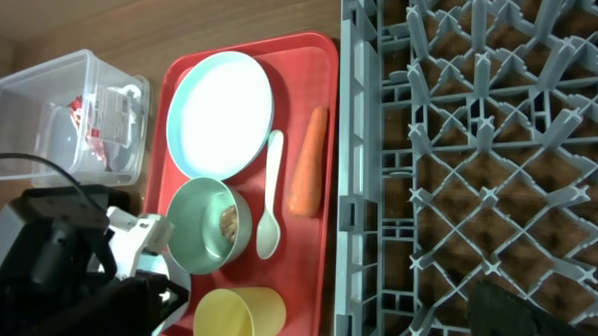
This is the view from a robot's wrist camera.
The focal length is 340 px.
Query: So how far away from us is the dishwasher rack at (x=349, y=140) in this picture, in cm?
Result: 28.8 centimetres
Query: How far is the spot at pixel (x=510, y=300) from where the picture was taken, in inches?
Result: 3.0 inches
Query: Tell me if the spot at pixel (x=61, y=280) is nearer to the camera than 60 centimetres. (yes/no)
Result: yes
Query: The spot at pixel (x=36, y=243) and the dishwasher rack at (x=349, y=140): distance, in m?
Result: 0.252 metres
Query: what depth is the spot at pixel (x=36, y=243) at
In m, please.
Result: 0.251 metres
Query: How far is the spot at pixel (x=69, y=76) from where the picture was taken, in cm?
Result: 56.3 centimetres
